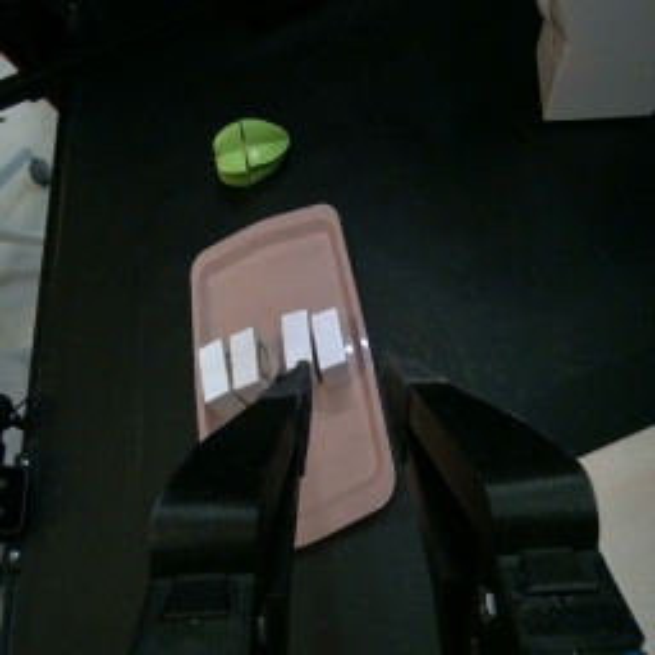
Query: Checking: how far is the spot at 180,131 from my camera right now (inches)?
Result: About 17.1 inches
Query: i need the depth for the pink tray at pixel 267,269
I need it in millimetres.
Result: About 346 millimetres
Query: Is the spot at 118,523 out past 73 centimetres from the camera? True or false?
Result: False
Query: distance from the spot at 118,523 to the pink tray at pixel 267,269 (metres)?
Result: About 0.186 metres
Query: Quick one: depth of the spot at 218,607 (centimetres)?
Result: About 6.7 centimetres
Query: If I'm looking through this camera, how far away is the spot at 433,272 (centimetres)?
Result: About 31.3 centimetres
